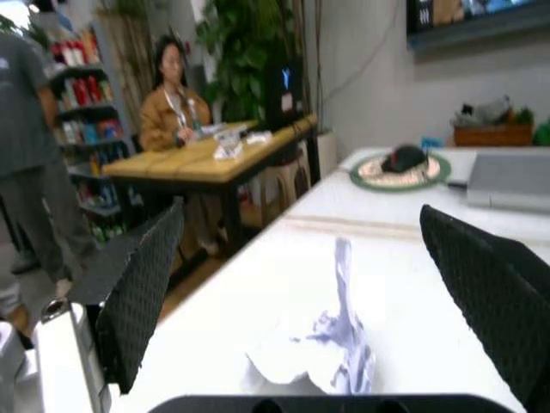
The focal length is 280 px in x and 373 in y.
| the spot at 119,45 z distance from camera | 10.4 ft |
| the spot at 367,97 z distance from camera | 7.8 ft |
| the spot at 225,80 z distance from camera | 8.2 ft |
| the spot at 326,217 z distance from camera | 1.7 ft |
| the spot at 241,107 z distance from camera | 7.9 ft |
